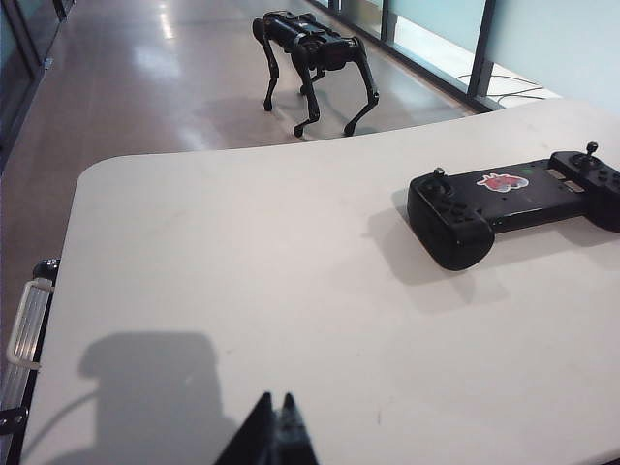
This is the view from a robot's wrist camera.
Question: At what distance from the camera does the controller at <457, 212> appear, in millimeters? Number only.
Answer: 385

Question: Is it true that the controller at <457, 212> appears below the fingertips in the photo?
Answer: no

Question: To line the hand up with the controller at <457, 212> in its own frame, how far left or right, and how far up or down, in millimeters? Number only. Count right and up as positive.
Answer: 129, -91

